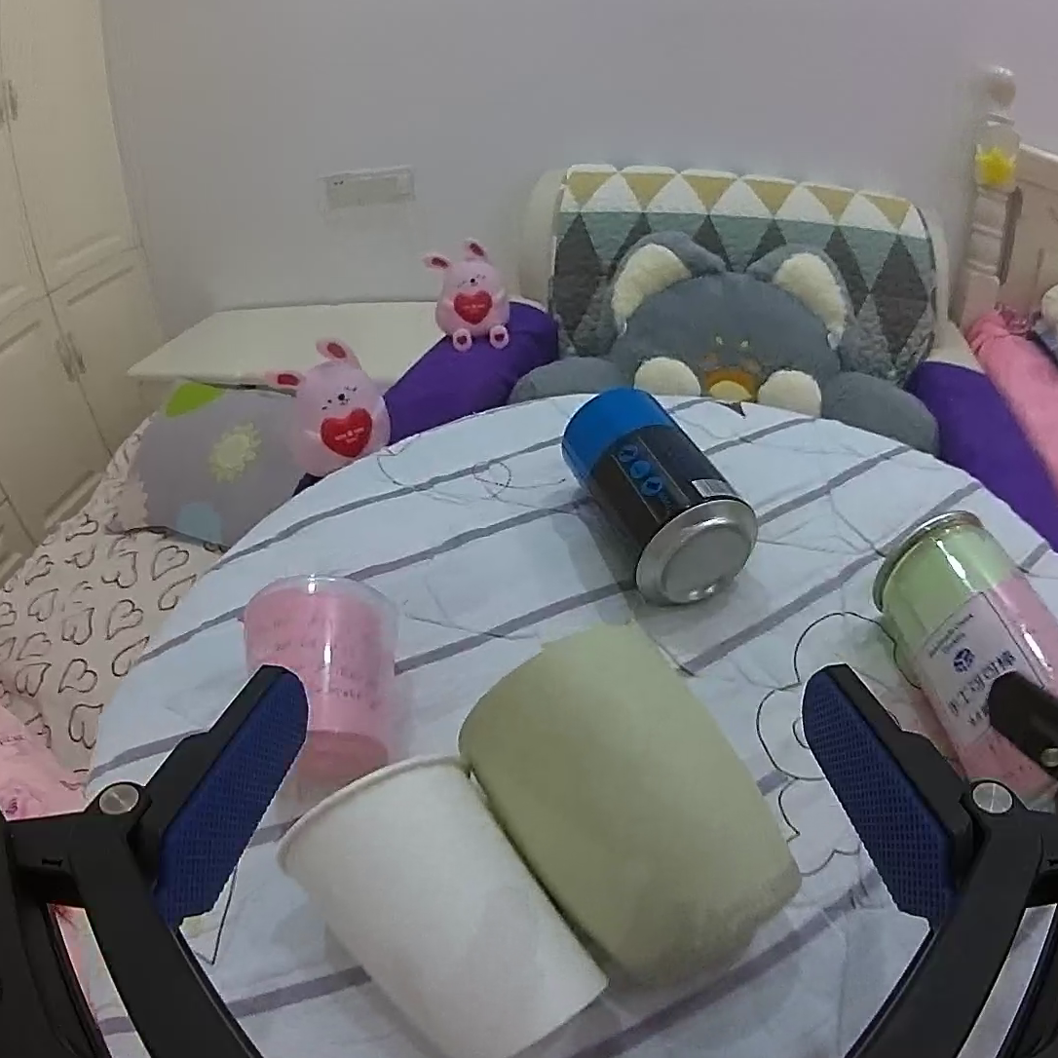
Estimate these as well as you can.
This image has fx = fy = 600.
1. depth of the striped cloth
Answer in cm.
That's 34.2 centimetres.
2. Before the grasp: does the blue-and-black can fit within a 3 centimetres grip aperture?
no
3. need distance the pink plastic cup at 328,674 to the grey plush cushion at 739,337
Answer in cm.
Approximately 75.4 centimetres.
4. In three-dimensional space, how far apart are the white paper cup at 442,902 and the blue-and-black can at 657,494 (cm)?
roughly 18.9 centimetres
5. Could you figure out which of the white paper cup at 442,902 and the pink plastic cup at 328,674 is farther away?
Probably the pink plastic cup.
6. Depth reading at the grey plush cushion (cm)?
It's 80.3 centimetres away.
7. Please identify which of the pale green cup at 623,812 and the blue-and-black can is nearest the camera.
The pale green cup, it seems.
